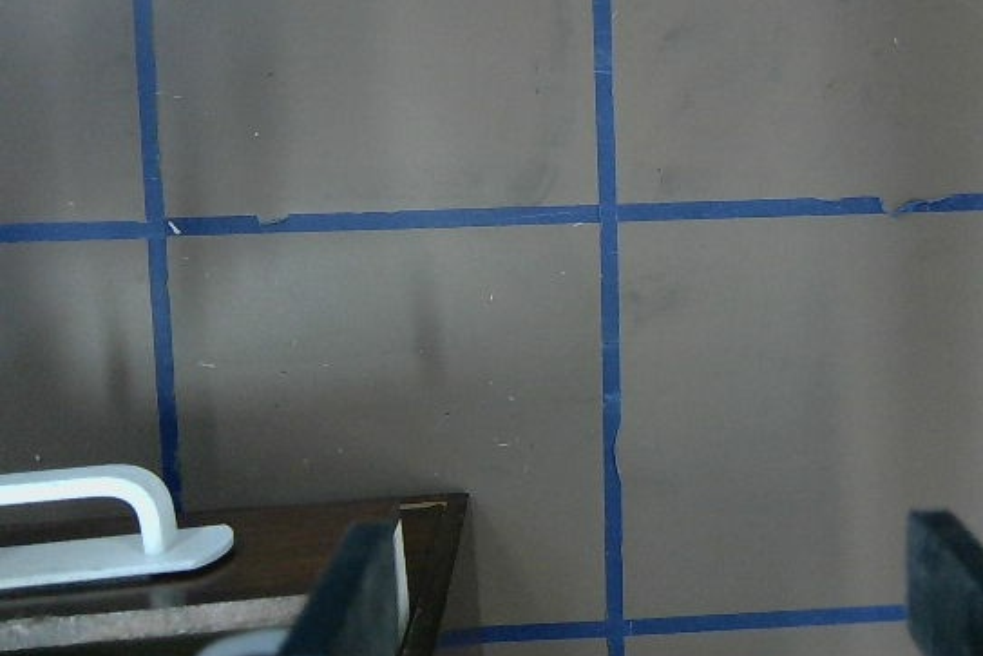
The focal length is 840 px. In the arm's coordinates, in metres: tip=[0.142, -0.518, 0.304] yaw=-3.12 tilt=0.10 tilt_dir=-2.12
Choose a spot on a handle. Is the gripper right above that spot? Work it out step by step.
Handle: pixel (138, 488)
Where the gripper would land: (581, 322)
Error right in the picture: about -0.184 m
Error up in the picture: about -0.044 m
Picture right, in the arm's axes = (cos(yaw), sin(yaw)) = (cos(-3.12), sin(-3.12)) = (-1.000, -0.022)
Picture up, in the arm's axes = (-sin(yaw), cos(yaw)) = (0.022, -1.000)
Move = error right * picture right + error up * picture up = -0.184 * (-1.000, -0.022) + (-0.044) * (0.022, -1.000) = (0.183, 0.048) m
Target = tip + move = (0.142, -0.518) + (0.183, 0.048) = (0.325, -0.470) m
Distance to move = sqrt(0.183^2 + 0.048^2) = 0.189 m
Lined up (within 0.02 m)? 0.189 >= 0.02, so no
